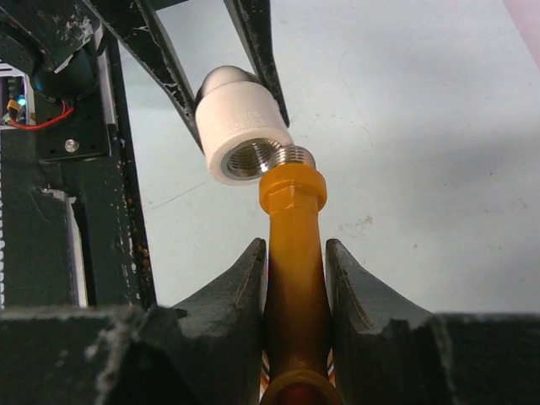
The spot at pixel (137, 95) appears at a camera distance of 468 mm.
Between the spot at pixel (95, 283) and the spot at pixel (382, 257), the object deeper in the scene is the spot at pixel (382, 257).
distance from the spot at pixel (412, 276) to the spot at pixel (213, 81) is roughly 380 mm
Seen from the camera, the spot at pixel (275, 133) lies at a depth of 145 mm.
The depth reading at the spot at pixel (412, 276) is 446 mm.
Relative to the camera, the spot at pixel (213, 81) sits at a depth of 162 mm.
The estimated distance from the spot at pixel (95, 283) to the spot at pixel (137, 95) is 232 mm.
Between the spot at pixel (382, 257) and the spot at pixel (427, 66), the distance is 343 mm.
